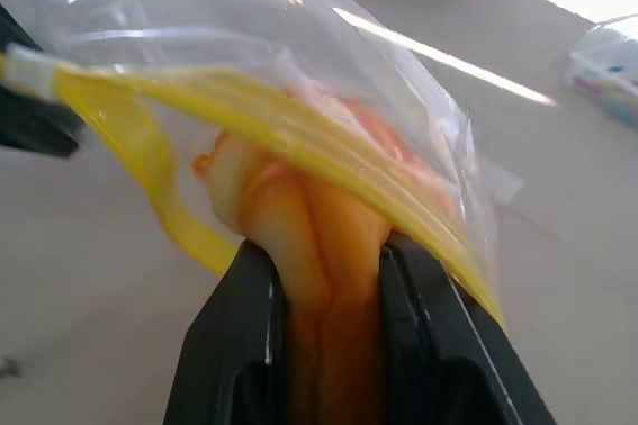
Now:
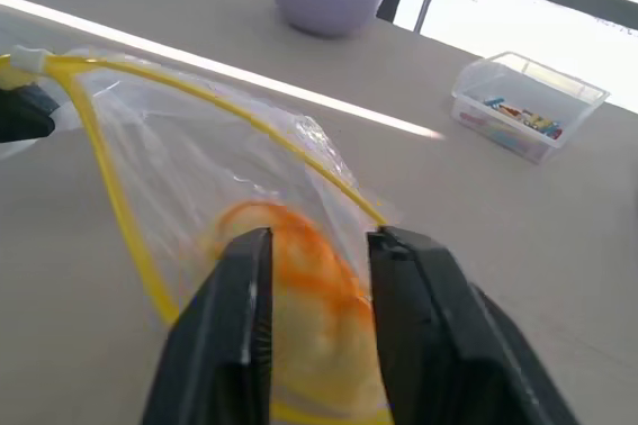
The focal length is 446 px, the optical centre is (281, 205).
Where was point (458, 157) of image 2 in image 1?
[572, 128]
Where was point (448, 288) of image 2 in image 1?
on the gripper
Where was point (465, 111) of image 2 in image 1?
[580, 76]
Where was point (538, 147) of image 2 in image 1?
out of view
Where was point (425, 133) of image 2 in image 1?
[535, 97]
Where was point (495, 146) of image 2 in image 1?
[612, 119]
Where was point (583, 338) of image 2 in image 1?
out of view
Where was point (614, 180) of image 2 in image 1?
out of view
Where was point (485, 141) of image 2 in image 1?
[600, 112]
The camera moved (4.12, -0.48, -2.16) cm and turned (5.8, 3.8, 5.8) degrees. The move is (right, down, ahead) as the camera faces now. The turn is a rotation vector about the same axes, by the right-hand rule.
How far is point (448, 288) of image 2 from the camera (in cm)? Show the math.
Match in image 1: it moves with the camera, so can't triangulate
Estimated depth ~ 6.9 cm
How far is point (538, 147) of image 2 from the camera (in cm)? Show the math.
Match in image 1: out of view, so can't triangulate
Estimated depth ~ 37.7 cm
